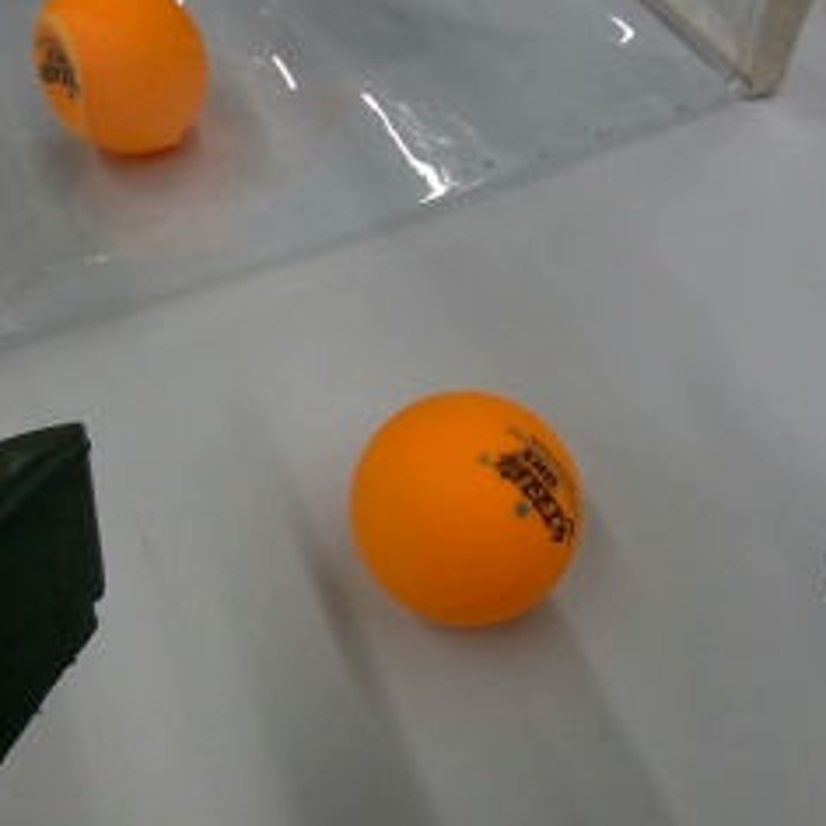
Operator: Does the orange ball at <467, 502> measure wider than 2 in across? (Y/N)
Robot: N
